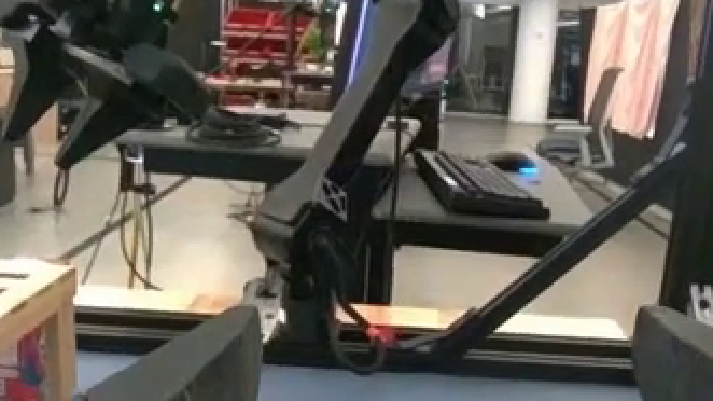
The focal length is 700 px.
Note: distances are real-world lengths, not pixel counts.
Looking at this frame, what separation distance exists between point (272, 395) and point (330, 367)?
0.258 feet

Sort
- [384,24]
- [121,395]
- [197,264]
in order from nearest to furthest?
[121,395] → [384,24] → [197,264]

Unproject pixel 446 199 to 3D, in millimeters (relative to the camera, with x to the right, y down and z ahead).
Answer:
(147, -2, 1121)

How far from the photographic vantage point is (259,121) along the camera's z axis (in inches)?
48.18

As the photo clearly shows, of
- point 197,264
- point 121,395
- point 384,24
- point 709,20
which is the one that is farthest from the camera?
point 197,264

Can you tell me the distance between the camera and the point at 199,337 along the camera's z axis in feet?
0.302

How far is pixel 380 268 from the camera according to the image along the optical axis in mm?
1091

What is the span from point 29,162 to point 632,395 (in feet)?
16.082

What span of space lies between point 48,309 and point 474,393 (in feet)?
1.309

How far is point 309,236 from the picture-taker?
0.655 meters

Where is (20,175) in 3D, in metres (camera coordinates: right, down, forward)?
(-2.286, -0.168, 4.852)

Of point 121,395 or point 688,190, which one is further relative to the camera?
point 688,190

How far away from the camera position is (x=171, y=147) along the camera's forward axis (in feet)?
3.678

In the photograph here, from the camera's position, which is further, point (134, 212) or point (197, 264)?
point (197, 264)

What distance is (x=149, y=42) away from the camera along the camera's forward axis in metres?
0.515

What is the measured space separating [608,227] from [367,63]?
0.277 meters

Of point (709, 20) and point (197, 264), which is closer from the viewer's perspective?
point (709, 20)

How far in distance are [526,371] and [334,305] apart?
20.0cm

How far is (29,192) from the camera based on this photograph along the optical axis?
456.5 cm

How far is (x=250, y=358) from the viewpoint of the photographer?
100 millimetres

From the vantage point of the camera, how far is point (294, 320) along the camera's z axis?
68.4 centimetres

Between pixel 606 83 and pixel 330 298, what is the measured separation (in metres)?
4.820

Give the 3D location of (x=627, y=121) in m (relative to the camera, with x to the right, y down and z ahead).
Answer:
(1.970, -0.569, 4.969)
